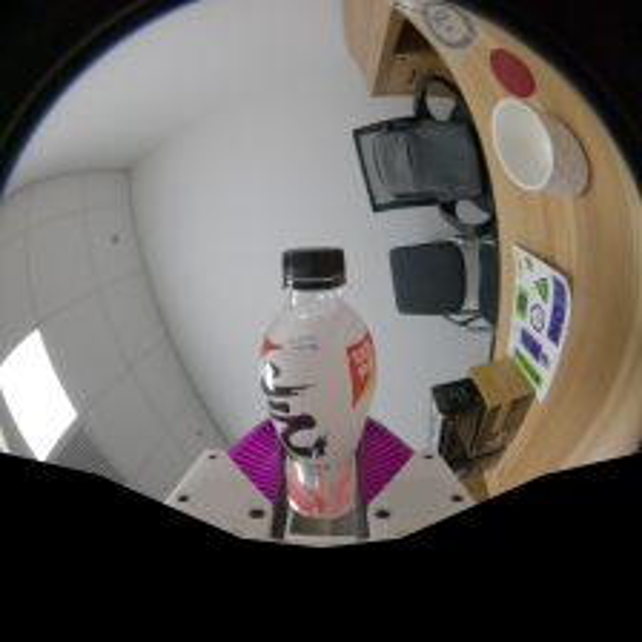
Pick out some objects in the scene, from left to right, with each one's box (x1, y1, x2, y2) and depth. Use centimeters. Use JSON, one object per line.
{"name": "black office chair", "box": [353, 75, 496, 238], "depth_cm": 76.3}
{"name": "black chair", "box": [390, 235, 499, 332], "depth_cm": 116.5}
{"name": "black box", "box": [433, 378, 481, 413], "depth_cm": 31.8}
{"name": "cardboard box", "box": [470, 355, 536, 456], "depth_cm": 28.1}

